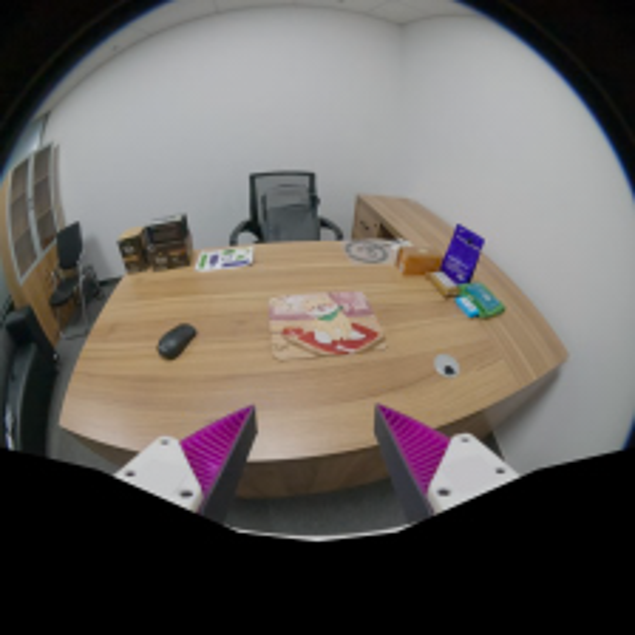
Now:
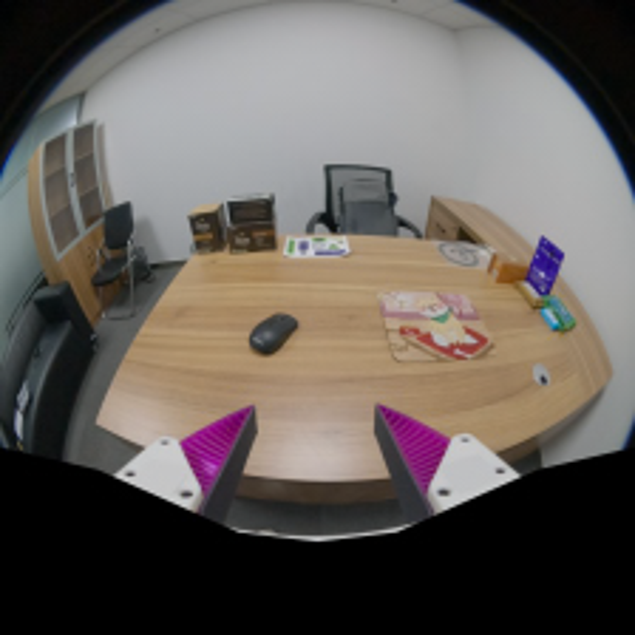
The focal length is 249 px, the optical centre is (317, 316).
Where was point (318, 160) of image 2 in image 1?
[248, 168]
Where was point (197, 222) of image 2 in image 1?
[124, 246]
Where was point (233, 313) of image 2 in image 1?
[149, 326]
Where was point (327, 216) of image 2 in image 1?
[253, 224]
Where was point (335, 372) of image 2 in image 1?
[222, 371]
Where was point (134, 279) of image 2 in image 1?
[86, 297]
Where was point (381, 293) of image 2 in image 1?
[273, 298]
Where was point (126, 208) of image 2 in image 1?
[75, 228]
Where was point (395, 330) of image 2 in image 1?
[278, 331]
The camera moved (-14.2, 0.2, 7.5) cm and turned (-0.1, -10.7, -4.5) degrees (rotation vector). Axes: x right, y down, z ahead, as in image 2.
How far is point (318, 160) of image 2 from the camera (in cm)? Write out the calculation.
In image 1: (248, 168)
Lens distortion: too large to triangulate
Depth by eye ≈ 155.3 cm
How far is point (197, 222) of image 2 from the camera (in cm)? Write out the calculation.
In image 1: (124, 246)
Lens distortion: too large to triangulate
Depth by eye ≈ 66.1 cm
